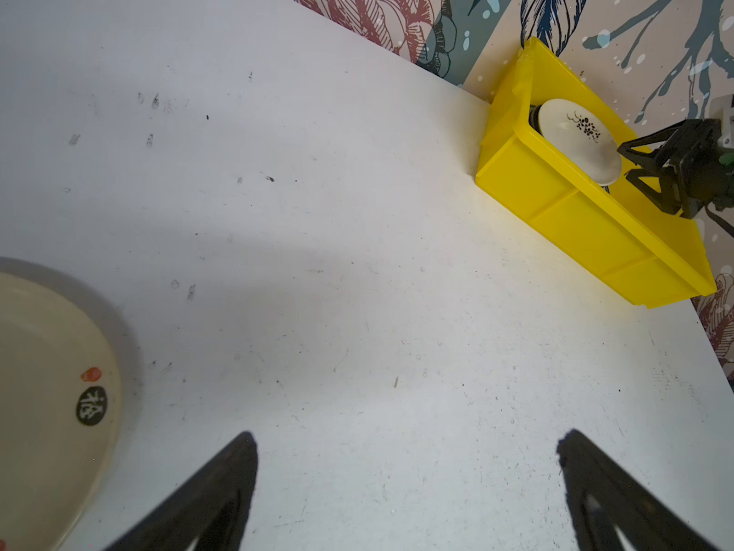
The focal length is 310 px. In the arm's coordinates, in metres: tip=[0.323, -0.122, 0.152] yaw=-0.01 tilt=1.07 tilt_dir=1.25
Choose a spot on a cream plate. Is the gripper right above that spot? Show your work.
Cream plate: at (44, 373)
Where the gripper would land: (299, 454)
Gap right in the image ≈ -0.134 m
Gap up in the image ≈ 0.035 m
Image right, in the arm's axes = (cos(yaw), sin(yaw)) = (cos(-0.01), sin(-0.01)) = (1.000, -0.010)
Image up, in the arm's axes = (-sin(yaw), cos(yaw)) = (0.010, 1.000)
Move = gap right × image right + gap up × image up = -0.134 × (1.000, -0.010) + 0.035 × (0.010, 1.000) = (-0.134, 0.036) m
Goal = tip + move = (0.323, -0.122) + (-0.134, 0.036) = (0.189, -0.086) m
Length of the move = √((-0.134)² + 0.036²) = 0.139 m
Lined up (within 0.02 m)? 0.139 ≥ 0.02, so no
